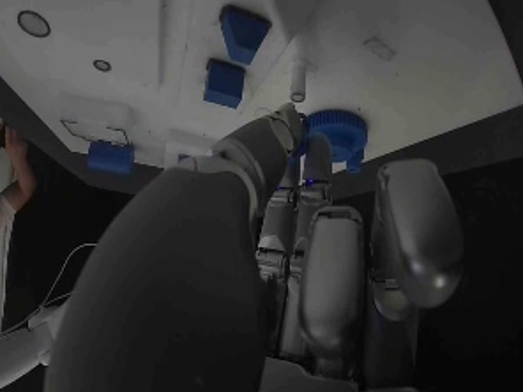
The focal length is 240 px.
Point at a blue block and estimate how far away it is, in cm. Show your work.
Position in the image: (244, 32)
Endpoints: (228, 54), (249, 13)
Size in the image = √((249 − 228)² + (54 − 13)²) = 46 px
Physical size ≈ 2.0 cm
Depth = focal length × physical size ÷ size in the image = 240 × 2.0 ÷ 46 = 10.4 cm
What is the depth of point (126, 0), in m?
0.094
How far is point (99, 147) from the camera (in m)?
0.293
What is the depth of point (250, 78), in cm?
14.6
